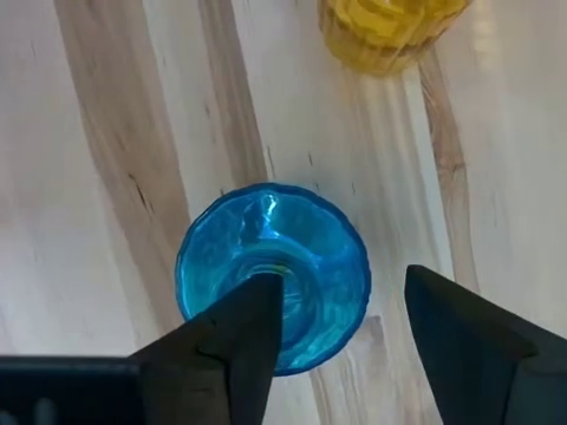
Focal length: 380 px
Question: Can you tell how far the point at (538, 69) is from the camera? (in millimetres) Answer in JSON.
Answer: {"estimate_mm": 184}

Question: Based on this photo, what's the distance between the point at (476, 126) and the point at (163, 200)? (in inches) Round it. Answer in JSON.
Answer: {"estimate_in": 6}

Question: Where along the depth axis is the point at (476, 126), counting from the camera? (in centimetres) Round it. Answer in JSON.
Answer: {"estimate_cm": 19}

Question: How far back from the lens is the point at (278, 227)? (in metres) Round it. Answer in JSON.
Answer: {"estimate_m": 0.11}

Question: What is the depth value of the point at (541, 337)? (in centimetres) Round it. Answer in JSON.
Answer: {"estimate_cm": 6}

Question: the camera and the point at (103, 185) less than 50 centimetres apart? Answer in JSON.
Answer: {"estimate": true}

